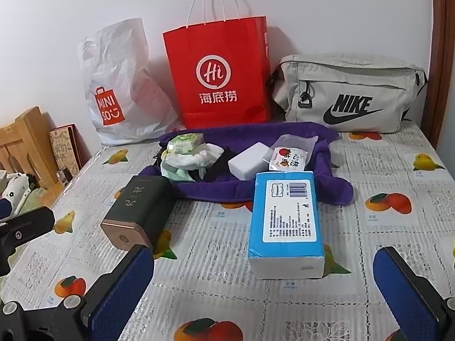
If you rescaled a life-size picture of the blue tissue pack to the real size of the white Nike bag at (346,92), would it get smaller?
no
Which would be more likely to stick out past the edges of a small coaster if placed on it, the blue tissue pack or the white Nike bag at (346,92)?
the white Nike bag
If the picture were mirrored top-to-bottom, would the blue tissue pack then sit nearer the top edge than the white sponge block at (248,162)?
yes
